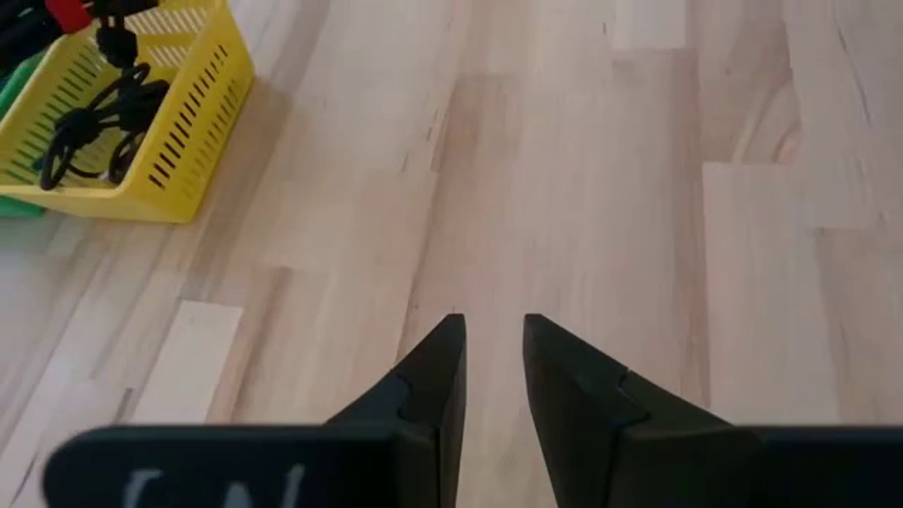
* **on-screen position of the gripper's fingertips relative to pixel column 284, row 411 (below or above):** Above
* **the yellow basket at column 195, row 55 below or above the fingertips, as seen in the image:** Above
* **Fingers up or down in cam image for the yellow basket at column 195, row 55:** Up
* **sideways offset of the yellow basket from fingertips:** Left 16.0 cm
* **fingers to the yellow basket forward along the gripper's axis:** 18.7 cm
